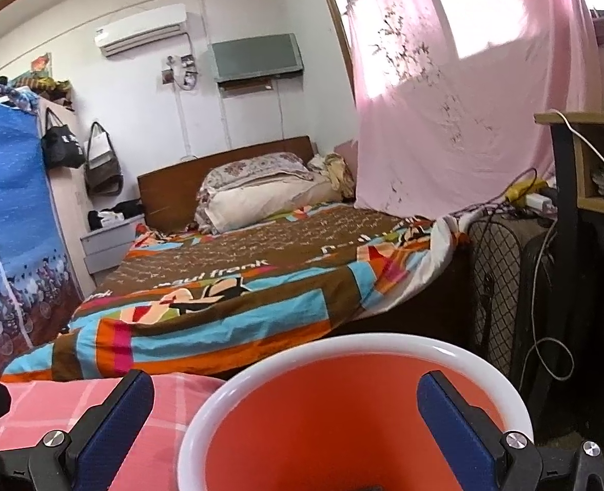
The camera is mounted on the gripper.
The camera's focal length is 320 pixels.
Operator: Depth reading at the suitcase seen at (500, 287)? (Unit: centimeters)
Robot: 56.4 cm
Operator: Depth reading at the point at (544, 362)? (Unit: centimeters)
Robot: 46.7 cm
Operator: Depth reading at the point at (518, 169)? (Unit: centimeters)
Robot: 78.6 cm
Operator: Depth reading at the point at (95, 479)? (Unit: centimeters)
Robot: 5.2 cm
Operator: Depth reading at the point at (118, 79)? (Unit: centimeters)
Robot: 208.0 cm
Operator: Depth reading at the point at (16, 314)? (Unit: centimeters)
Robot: 86.7 cm
